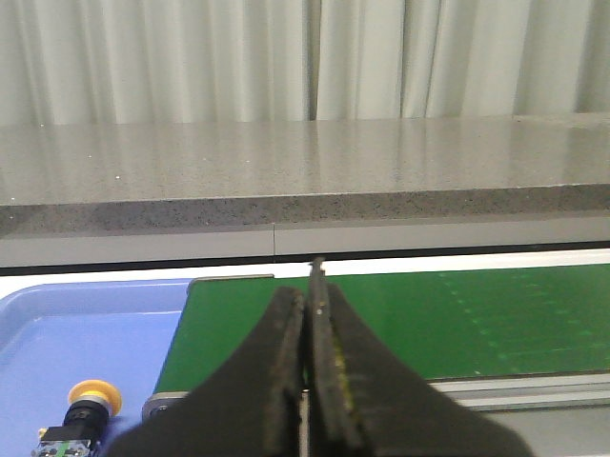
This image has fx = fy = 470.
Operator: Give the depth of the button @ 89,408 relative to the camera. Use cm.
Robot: ~33.3 cm
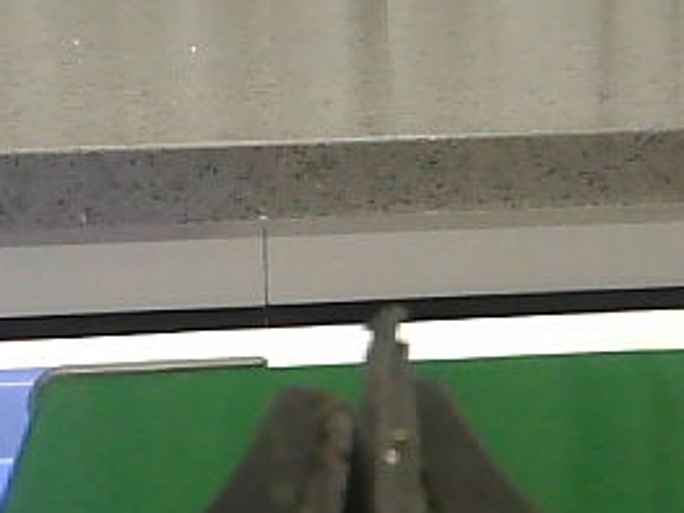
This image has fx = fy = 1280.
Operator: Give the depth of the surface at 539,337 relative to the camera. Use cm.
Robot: ~62.2 cm
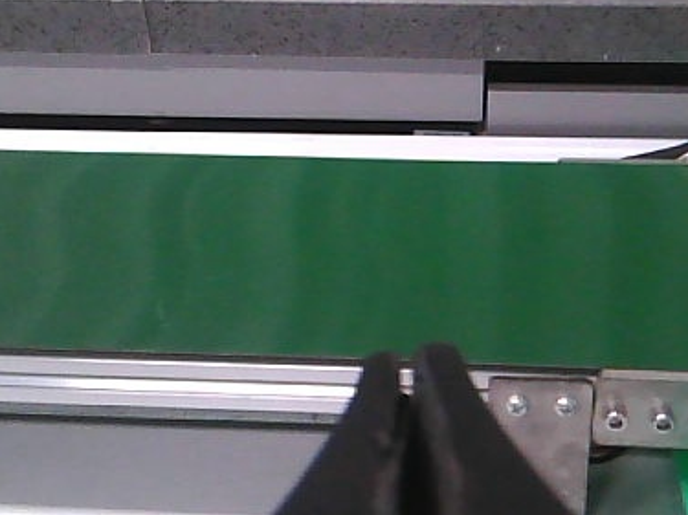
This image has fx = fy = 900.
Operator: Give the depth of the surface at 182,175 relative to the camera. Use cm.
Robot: ~42.8 cm
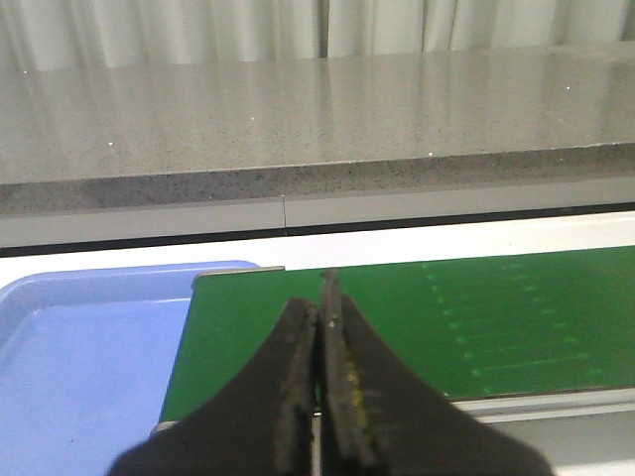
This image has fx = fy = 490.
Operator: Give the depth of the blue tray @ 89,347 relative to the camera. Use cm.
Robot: ~44.2 cm
